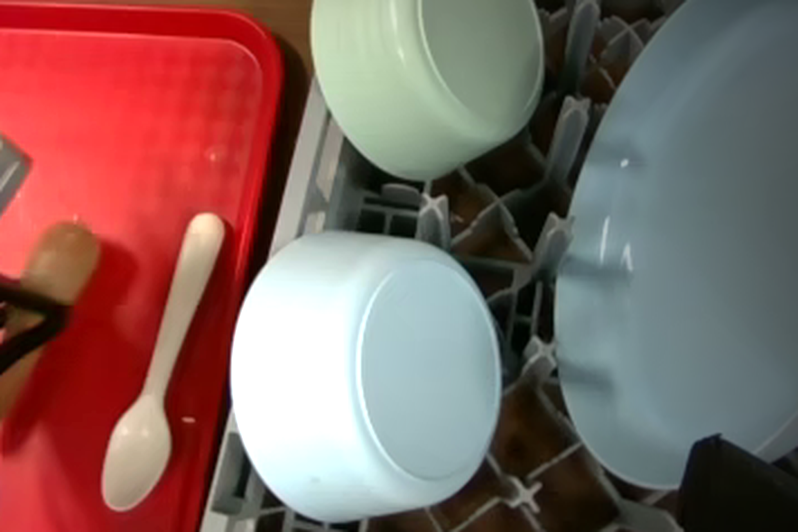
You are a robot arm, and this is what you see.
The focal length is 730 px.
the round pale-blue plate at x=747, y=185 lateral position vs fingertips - right by 6.1 in
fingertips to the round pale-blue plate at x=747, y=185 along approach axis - 7.1 in
